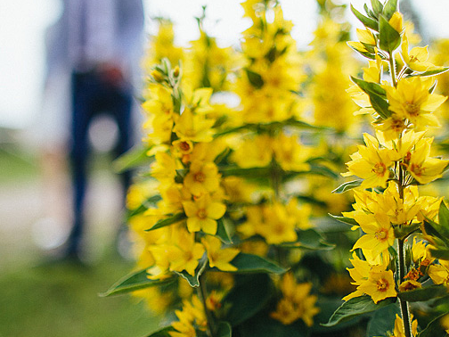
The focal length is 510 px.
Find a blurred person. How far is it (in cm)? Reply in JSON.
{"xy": [100, 61], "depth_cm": 240.3}
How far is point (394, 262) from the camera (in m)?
0.766
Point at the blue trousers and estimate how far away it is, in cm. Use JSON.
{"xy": [80, 145], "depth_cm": 256.0}
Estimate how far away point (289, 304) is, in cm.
95.2
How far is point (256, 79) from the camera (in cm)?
102.6
